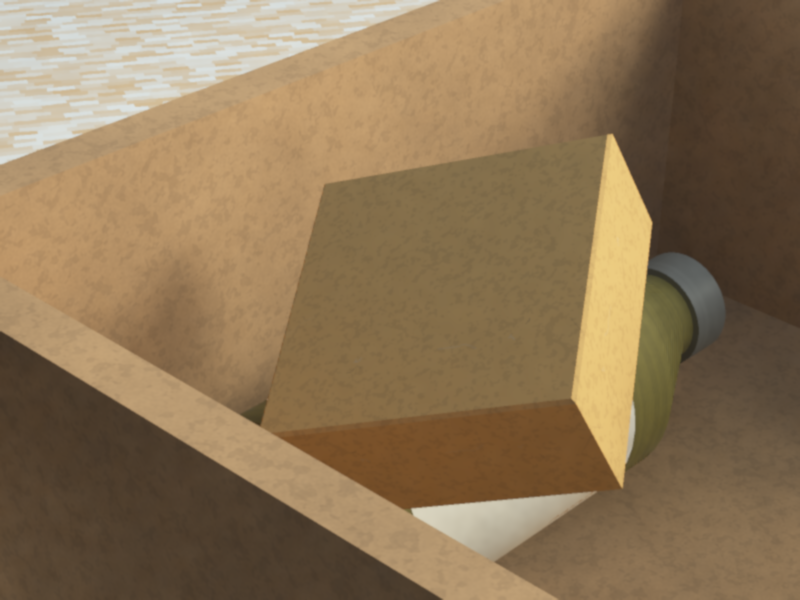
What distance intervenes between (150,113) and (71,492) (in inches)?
4.56

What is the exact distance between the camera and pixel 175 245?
44.4cm

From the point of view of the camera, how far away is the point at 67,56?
2323 mm

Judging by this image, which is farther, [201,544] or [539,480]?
[539,480]

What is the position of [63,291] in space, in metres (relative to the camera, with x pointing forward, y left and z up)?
(0.422, 0.077, 0.002)

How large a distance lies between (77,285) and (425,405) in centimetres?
9.9

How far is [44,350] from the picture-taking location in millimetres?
345

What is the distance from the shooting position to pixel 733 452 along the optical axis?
52.6cm

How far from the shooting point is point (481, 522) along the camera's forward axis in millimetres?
437

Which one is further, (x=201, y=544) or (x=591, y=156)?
(x=591, y=156)

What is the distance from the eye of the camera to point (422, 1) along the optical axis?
98.95 inches

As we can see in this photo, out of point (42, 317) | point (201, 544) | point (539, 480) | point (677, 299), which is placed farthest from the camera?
point (677, 299)

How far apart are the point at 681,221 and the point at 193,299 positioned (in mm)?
207

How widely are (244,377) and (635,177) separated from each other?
6.64 inches

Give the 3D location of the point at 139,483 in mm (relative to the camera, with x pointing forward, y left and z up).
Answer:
(335, 47, -33)

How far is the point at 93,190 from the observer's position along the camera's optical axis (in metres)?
0.418

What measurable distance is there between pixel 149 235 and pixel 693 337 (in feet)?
0.548

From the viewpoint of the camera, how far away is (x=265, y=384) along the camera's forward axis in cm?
48.9

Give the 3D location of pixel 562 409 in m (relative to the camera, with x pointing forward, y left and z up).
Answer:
(0.359, -0.031, -0.021)

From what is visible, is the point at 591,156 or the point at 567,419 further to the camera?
the point at 591,156

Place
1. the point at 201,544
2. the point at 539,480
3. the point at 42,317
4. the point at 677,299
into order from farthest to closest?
the point at 677,299 > the point at 539,480 > the point at 42,317 > the point at 201,544

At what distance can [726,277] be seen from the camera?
0.600m

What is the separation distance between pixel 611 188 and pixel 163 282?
0.115 metres
